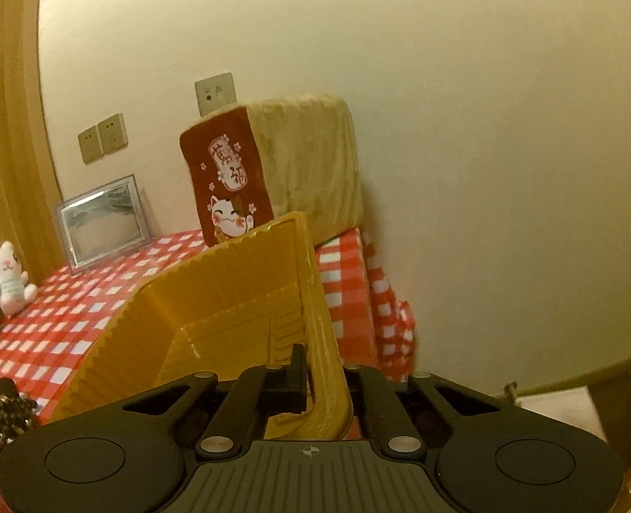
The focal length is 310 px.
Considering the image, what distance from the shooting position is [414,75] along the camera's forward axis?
0.54 metres

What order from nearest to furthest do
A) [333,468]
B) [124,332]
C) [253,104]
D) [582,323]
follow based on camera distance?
1. [333,468]
2. [124,332]
3. [253,104]
4. [582,323]

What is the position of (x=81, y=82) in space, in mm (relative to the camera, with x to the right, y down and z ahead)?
(-598, -465, 572)

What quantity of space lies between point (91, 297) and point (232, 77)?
0.50 metres

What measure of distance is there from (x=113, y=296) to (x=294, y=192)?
0.34m

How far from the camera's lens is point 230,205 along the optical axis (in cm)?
45.4

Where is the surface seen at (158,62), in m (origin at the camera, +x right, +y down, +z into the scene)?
(-0.345, -0.438, 0.557)

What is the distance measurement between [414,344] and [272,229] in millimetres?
609

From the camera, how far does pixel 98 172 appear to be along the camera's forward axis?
26.29 inches

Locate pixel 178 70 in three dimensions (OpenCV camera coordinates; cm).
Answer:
(-29.3, -40.9, 56.4)

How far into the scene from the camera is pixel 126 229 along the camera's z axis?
2.069 feet

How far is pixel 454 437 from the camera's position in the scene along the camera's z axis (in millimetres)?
54

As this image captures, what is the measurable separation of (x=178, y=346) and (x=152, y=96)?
597 mm

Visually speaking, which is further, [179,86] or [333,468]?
[179,86]

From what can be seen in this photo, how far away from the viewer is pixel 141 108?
60.1 cm

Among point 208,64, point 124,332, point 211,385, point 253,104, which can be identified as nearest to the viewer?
point 211,385

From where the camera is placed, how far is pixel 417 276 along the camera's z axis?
0.70 metres

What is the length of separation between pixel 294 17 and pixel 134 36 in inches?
15.01

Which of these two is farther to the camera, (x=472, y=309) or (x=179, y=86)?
(x=472, y=309)

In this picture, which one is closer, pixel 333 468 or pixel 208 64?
pixel 333 468

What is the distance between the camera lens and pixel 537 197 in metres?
0.59

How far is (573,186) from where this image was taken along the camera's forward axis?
0.56 metres

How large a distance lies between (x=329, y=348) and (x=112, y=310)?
433mm
